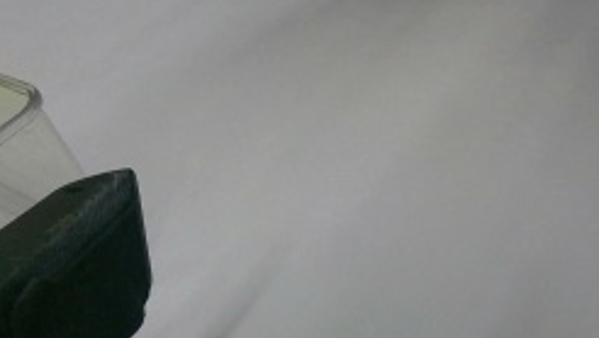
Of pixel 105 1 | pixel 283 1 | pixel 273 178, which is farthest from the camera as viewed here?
pixel 105 1

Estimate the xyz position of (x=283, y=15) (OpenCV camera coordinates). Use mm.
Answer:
(-8, -91, 328)

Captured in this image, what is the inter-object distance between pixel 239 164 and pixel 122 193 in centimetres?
14.4

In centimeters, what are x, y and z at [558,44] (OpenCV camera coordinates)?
(13.0, -6.2, 25.9)

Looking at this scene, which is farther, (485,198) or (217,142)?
(217,142)

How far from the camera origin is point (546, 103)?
0.749 ft

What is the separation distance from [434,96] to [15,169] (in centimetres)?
17.5

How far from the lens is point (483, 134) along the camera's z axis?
221mm

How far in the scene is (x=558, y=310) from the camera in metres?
0.156

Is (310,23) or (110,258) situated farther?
(310,23)

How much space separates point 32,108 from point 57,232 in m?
0.079

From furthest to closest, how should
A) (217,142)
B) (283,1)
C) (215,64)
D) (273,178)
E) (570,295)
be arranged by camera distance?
(283,1)
(215,64)
(217,142)
(273,178)
(570,295)

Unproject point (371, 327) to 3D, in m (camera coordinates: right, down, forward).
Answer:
(0.023, 0.051, 0.164)

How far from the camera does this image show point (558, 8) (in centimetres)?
28.4

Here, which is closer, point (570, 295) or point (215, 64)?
point (570, 295)

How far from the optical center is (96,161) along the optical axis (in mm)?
255

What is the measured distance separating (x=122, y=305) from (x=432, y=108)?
0.602 feet

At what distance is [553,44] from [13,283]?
0.264 meters

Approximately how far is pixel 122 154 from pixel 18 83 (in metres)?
0.104

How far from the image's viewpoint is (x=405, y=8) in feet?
1.017

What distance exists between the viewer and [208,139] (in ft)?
0.827

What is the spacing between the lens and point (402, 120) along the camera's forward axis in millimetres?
238

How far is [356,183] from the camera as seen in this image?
21.4 cm
